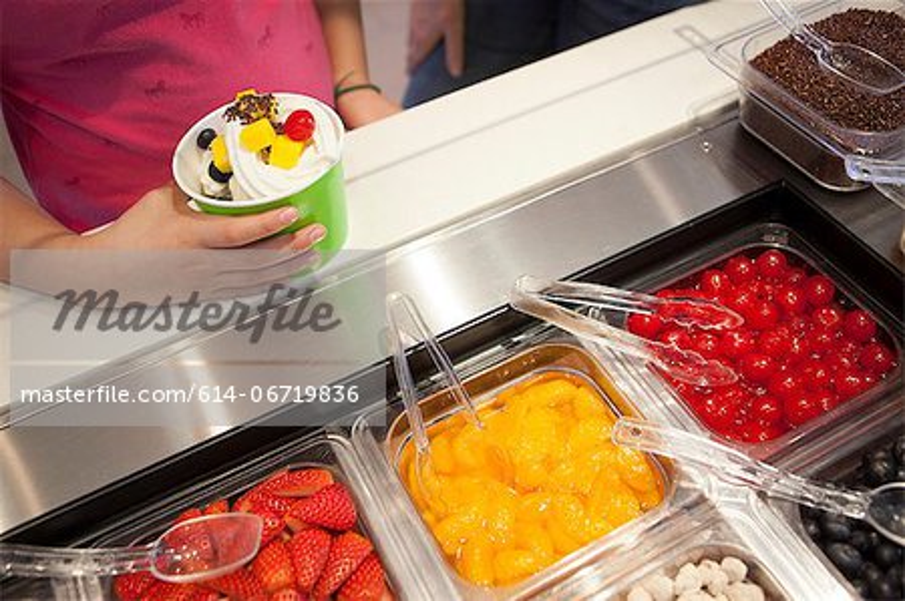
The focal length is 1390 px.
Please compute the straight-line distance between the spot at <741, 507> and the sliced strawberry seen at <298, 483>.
about 0.242 meters
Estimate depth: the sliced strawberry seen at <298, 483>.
about 0.769 meters
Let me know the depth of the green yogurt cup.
about 0.781 meters
